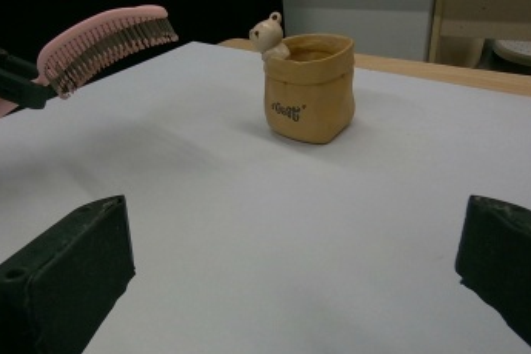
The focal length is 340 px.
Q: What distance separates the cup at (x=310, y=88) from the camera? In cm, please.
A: 27.0 cm
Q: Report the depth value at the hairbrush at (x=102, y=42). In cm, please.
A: 26.9 cm
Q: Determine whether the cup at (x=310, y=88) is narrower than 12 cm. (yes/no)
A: Yes
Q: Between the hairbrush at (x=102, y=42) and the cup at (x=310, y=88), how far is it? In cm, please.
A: 17.2 cm
